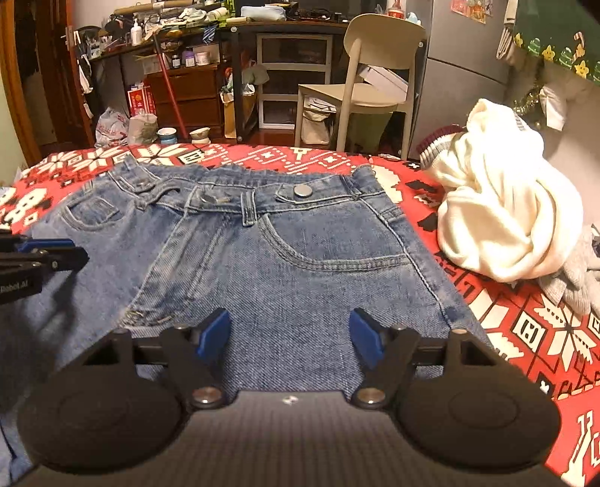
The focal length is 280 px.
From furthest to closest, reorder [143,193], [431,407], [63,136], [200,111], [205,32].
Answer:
[63,136] > [200,111] > [205,32] > [143,193] > [431,407]

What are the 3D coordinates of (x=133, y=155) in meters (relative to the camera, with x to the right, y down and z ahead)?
(-0.239, -0.141, 0.360)

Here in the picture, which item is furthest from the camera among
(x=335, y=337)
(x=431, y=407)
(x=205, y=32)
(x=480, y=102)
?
(x=205, y=32)

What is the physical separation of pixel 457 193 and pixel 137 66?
236.9 centimetres

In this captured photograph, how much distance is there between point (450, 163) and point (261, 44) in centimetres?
166.2

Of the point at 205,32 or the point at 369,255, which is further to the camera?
the point at 205,32

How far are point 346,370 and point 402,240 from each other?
119 millimetres

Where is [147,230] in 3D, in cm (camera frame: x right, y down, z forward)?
(-12.0, -1.5, 21.3)

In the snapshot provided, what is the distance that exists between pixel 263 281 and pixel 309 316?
0.129 ft

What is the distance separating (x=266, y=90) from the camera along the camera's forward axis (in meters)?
1.569

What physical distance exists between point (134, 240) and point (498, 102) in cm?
168.9

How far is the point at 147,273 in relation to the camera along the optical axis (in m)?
0.177

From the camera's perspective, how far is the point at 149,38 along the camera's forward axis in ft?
3.875

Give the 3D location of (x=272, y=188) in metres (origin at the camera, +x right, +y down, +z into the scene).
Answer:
(-0.017, -0.055, 0.259)

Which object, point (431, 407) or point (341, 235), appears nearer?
point (431, 407)

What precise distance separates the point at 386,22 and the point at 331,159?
2.157ft

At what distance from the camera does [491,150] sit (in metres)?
0.181

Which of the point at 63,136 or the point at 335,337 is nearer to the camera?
the point at 335,337

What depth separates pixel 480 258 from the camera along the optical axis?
0.617 feet

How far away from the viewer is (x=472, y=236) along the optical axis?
0.192 m

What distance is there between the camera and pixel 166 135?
1.537 m

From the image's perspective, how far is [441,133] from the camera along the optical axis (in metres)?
0.226

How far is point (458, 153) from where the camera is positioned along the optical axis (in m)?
0.214
